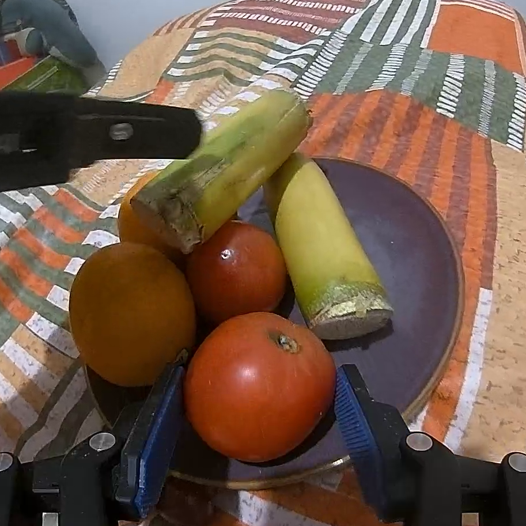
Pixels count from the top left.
Tell me if the red tomato at 259,385 would slide into a 9 cm opening without touching the sides. Answer yes or no.
=> yes
The dark purple plate at 403,234 is how far from the camera?
=> 16.2 cm
So how far is the dark purple plate at 403,234 from the cloth at 464,135?
=> 15.5 cm
Could you estimate how far the yellow-green stalk at 342,299 is from the camera?
=> 12.8 cm
Nearer to camera: the cloth at 464,135, or the red tomato at 259,385?
=> the red tomato
